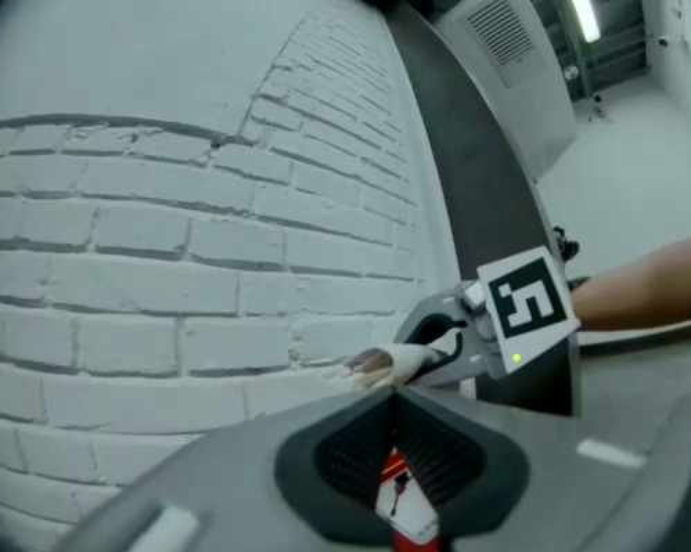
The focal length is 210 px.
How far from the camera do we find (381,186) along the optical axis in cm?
41.2

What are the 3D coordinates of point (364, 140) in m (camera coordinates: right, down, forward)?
(0.035, -0.305, 0.423)

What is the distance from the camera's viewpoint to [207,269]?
0.23 meters

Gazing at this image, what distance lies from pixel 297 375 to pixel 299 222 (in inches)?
8.18

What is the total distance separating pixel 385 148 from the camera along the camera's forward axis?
45.7 centimetres

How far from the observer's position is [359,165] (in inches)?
15.48

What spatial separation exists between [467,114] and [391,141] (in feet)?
0.74

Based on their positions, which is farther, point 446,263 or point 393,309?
point 446,263

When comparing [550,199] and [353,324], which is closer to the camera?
[353,324]

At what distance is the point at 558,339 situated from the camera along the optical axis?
0.298ft

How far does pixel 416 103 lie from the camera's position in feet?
1.90

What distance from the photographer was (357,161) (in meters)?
0.40

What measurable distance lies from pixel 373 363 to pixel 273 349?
0.404 ft

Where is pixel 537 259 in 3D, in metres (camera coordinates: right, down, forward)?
(0.139, -0.014, 0.113)

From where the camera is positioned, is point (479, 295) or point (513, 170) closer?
point (479, 295)

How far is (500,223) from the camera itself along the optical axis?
13.58 inches

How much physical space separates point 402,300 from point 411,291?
1.38 inches

